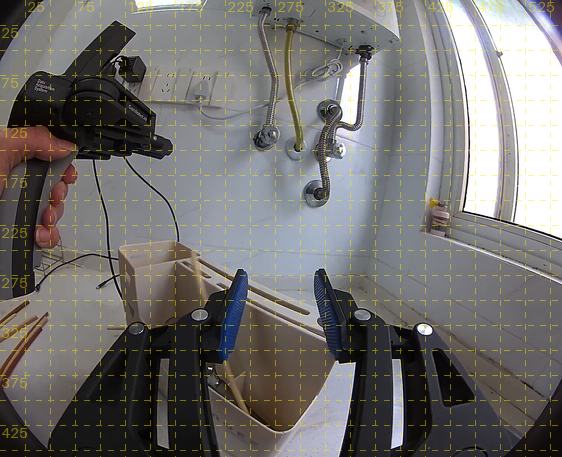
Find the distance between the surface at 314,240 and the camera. 20.6 in
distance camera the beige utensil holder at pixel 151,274 6.2 in
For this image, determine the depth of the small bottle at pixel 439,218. 15.6 in
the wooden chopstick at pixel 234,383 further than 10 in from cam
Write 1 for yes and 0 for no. 0
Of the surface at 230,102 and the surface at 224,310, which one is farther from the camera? the surface at 230,102
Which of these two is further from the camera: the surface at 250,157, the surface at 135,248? the surface at 250,157
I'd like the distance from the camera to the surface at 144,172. 15.2 in
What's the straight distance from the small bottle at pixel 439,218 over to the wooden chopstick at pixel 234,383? 19.8 in
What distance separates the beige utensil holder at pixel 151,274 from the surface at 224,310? 4.6 in
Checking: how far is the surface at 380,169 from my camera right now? 21.1 in
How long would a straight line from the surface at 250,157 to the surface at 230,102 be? 5.1 in
